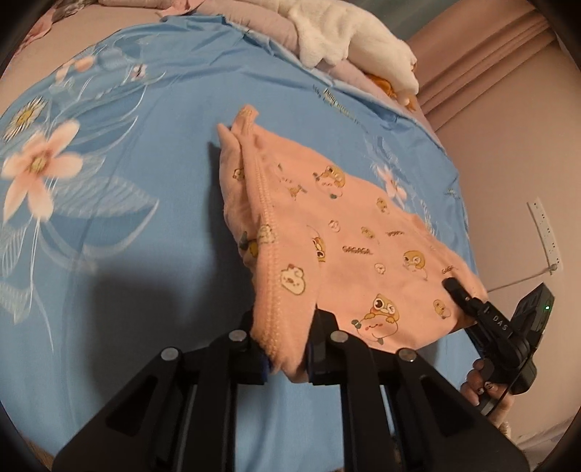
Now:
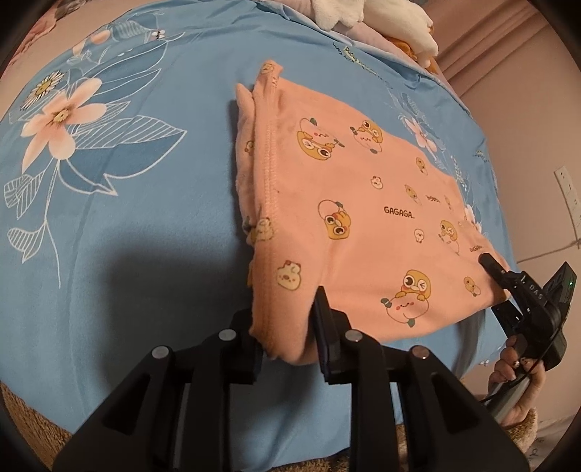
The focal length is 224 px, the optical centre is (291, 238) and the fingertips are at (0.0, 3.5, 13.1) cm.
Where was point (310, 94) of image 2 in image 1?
[279, 141]
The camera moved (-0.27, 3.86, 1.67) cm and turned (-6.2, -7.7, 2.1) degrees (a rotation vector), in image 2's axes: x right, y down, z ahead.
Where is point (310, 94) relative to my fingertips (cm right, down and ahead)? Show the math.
Match in image 1: (279, 141)
Lens distortion: too large to triangulate
Estimated depth ≈ 19.7 cm
Right of the camera ≈ 2.0 cm
Down from the camera ≈ -14.8 cm
From the fingertips = (right, down, depth) - fingertips = (2.0, -14.8, 19.7) - (0.0, 3.5, 13.1) = (2.0, -18.3, 6.6) cm
Would the fingertips close on that exact spot? no
